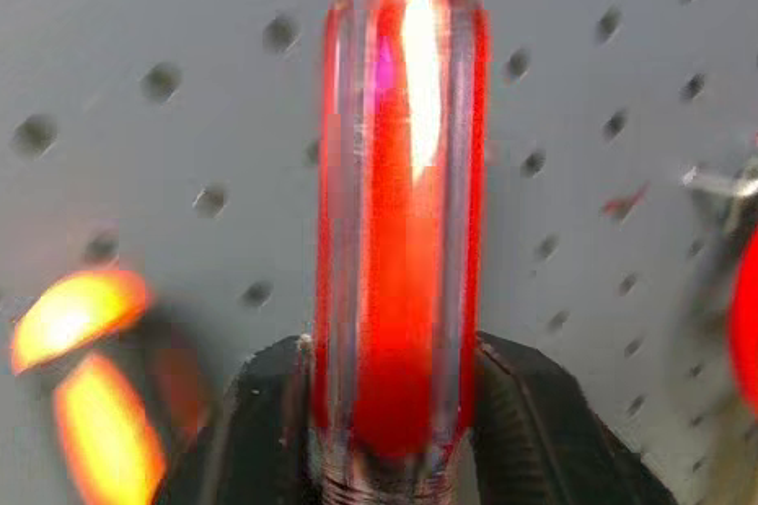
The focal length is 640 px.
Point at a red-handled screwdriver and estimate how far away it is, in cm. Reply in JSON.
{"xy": [398, 232], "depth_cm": 7.9}
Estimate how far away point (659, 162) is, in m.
0.162
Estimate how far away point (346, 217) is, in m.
0.083
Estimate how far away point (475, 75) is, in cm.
8.1
